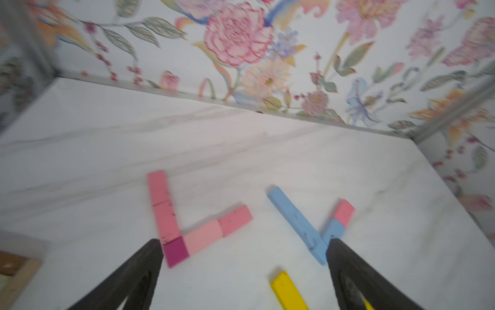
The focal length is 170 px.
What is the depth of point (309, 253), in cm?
32.2
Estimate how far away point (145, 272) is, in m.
0.082
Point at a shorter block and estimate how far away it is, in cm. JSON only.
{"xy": [174, 249], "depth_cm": 26.1}
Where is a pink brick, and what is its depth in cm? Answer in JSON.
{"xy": [344, 211], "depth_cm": 37.6}
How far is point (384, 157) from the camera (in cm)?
54.7
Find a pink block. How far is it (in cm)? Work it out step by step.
Location: (200, 238)
Edge pixels: (198, 228), (207, 245)
Apparent span = sqrt((207 - 198)**2 + (245 - 228)**2) = 19 px
Physical span ~ 2.9 cm
Depth = focal length * physical span / apparent span = 170 * 2.9 / 19 = 25.9 cm
